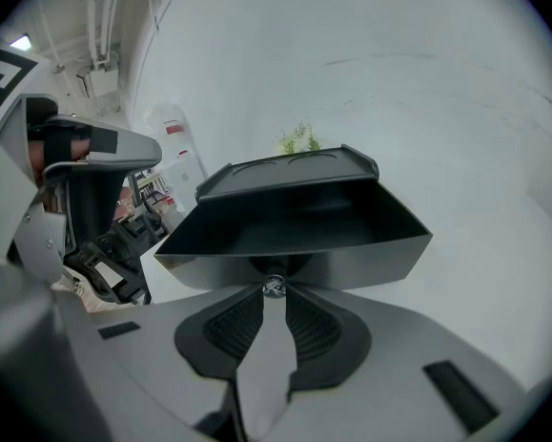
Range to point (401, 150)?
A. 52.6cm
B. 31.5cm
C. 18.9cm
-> B
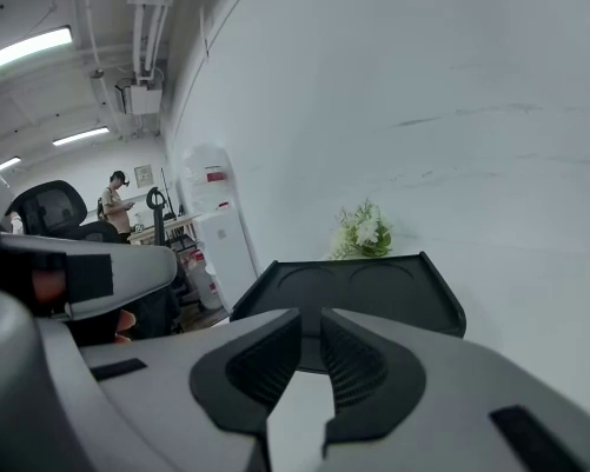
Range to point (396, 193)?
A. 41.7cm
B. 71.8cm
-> A
